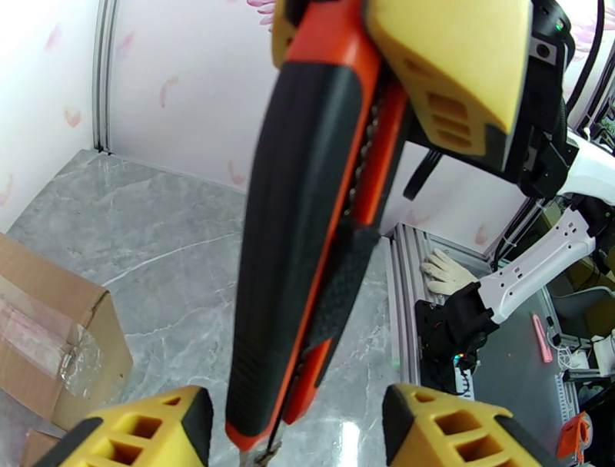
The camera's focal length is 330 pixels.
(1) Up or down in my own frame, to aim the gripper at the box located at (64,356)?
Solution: down
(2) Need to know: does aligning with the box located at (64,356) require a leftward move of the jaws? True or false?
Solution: True
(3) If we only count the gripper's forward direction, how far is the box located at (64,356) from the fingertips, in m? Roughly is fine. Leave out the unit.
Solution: 0.06
